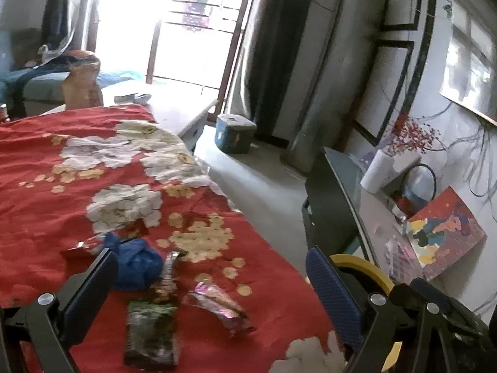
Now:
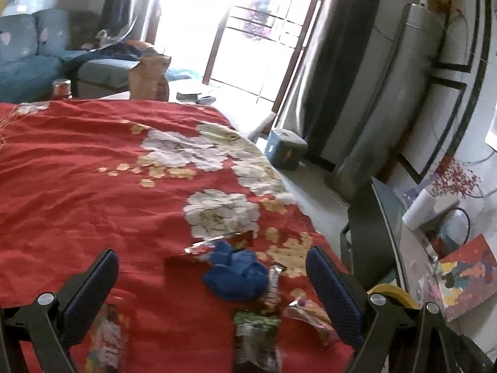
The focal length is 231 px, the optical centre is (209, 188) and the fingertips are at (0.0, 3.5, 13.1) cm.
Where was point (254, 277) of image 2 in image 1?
[142, 265]
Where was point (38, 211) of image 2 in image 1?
out of view
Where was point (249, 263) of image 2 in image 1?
[135, 251]
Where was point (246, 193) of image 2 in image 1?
[150, 183]
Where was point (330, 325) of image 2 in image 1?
[234, 311]
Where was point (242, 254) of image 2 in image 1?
[131, 243]
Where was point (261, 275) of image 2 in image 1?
[151, 263]
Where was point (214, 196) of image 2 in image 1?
[118, 191]
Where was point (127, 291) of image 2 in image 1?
[33, 288]
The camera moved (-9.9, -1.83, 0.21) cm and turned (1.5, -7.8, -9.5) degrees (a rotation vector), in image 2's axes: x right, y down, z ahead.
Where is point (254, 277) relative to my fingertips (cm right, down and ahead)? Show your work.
Same point in image 1: (142, 265)
Lens distortion: too large to triangulate
Depth ≈ 22.6 cm
Right of the camera ≈ 4.8 cm
Down from the camera ≈ 9.3 cm
From the fingertips = (right, down, depth) − fingertips = (4.8, 9.3, 22.6) − (0.0, 3.5, 13.1) = (4.8, 5.8, 9.5) cm
If I closed now, would that point be between the fingertips? no
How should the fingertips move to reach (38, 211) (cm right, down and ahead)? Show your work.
Same point in image 1: out of view, so can't triangulate
Depth ≈ 23.2 cm
Right of the camera ≈ -21.6 cm
Down from the camera ≈ 2.9 cm
From the fingertips = (right, down, depth) − fingertips = (-21.6, 2.9, 23.2) − (0.0, 3.5, 13.1) = (-21.6, -0.6, 10.1) cm
If I closed now, would that point be between the fingertips? no
